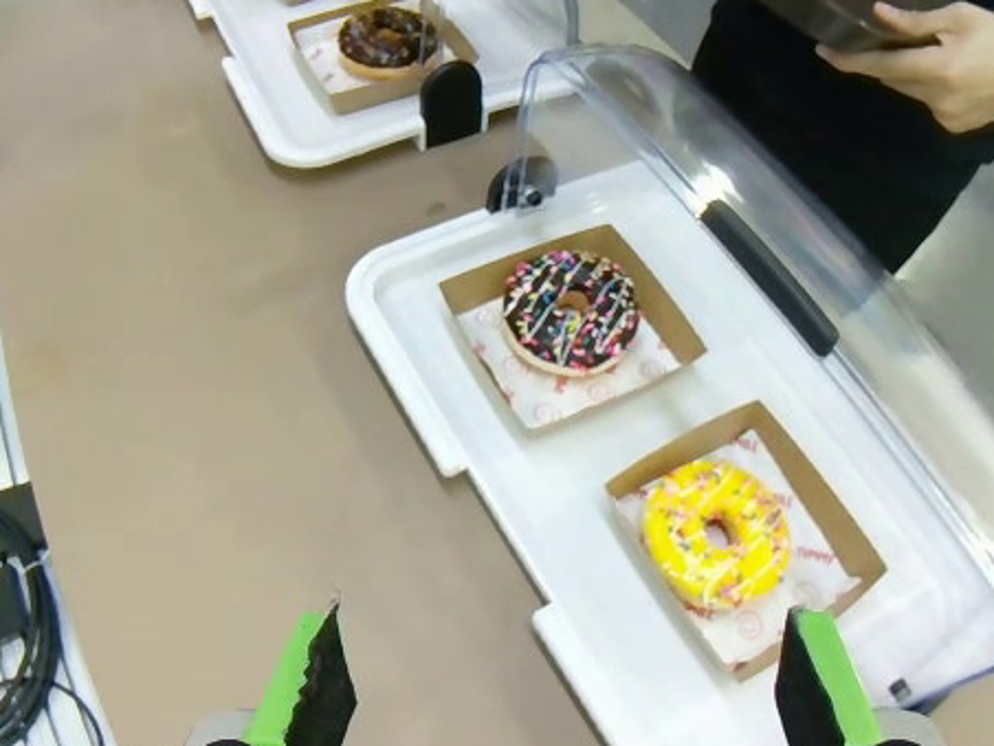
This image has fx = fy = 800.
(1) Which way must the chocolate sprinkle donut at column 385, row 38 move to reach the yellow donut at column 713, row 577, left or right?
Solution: right
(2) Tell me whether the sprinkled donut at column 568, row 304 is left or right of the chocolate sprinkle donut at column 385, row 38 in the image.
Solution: right
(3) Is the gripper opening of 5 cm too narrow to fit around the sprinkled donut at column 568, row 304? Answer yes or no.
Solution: yes
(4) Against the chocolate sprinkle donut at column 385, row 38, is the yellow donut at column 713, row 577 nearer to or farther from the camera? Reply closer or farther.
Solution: closer
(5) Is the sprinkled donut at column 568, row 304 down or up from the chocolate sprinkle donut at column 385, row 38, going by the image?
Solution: down
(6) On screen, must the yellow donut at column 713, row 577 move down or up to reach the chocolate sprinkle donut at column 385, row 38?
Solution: up
